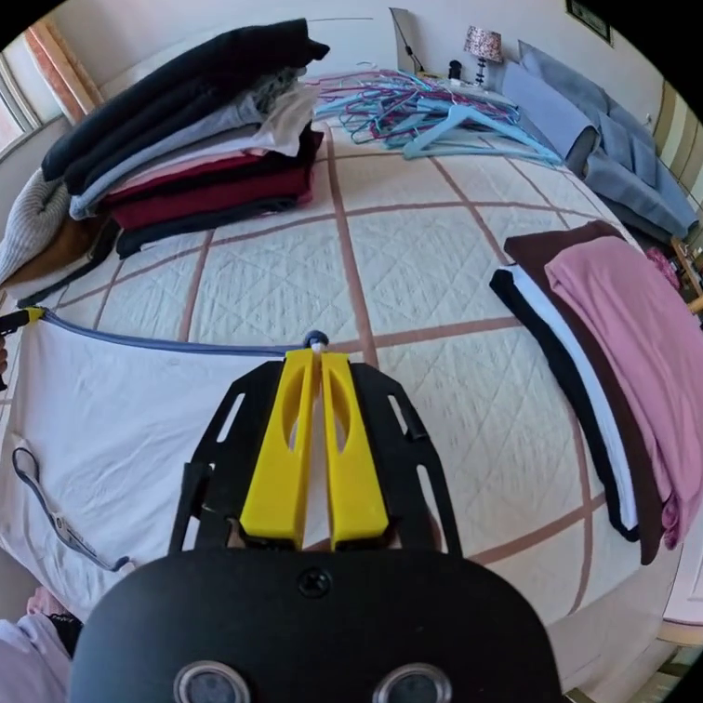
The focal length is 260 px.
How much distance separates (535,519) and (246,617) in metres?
0.206

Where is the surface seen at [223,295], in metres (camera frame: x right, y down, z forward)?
(-0.124, -0.059, 0.238)

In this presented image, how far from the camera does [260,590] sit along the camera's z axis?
1.39 inches

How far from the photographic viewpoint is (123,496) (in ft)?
0.478

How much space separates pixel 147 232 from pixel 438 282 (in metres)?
0.371

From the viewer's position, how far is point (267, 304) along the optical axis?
0.229 m

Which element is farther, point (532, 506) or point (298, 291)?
point (298, 291)

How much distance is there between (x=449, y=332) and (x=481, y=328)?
0.100ft

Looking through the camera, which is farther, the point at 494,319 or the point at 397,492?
the point at 494,319

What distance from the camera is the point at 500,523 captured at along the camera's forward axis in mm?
143

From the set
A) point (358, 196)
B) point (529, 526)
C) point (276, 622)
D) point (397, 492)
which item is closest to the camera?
point (276, 622)

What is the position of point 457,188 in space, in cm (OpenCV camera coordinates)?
(14.7, -22.5, 31.4)

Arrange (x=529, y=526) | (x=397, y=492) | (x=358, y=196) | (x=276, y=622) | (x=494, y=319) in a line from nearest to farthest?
(x=276, y=622) < (x=397, y=492) < (x=529, y=526) < (x=494, y=319) < (x=358, y=196)

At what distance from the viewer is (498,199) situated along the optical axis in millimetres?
305

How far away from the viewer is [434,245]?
0.259 metres

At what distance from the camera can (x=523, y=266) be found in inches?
7.56

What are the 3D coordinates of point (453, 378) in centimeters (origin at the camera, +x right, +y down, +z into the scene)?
(7.8, 1.9, 19.2)

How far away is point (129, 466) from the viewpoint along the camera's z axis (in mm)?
158

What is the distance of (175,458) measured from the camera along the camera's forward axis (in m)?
0.163

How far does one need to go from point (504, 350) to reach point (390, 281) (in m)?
0.115

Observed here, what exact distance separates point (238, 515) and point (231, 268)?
0.853ft

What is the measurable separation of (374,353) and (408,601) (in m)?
0.173

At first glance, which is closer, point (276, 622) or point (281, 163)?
point (276, 622)
